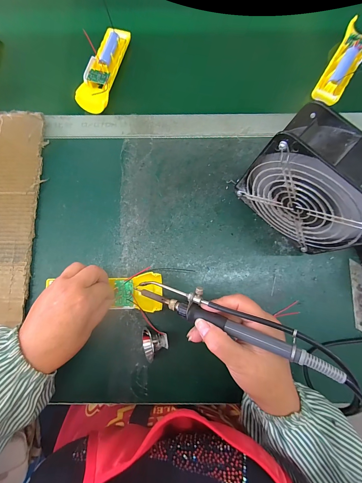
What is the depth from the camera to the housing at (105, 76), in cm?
39.5
